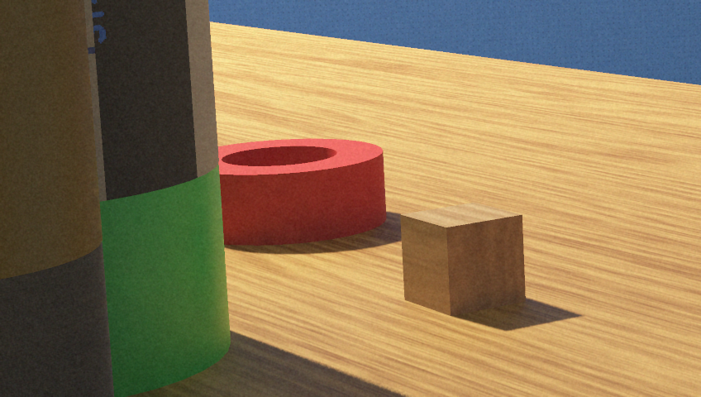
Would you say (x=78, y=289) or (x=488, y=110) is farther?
(x=488, y=110)

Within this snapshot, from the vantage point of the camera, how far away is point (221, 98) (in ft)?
2.756

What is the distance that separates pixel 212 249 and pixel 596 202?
180mm

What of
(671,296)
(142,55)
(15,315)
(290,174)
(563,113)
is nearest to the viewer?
(15,315)

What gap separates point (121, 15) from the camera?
408mm

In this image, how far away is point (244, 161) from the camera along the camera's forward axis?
592 millimetres

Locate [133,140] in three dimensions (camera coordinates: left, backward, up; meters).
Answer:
(0.043, -0.413, 0.011)

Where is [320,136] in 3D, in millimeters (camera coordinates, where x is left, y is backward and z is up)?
(11, -733, 22)

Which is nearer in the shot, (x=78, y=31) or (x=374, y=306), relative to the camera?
(x=78, y=31)

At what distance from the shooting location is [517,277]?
47.7 cm

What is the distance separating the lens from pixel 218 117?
31.06 inches

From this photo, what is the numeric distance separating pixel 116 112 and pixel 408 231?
95mm

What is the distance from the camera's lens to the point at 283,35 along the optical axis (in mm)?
1056

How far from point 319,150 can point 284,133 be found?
0.499 ft

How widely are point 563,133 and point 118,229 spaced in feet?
1.049

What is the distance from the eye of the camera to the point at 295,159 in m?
0.596

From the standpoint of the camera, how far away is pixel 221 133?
2.462 feet

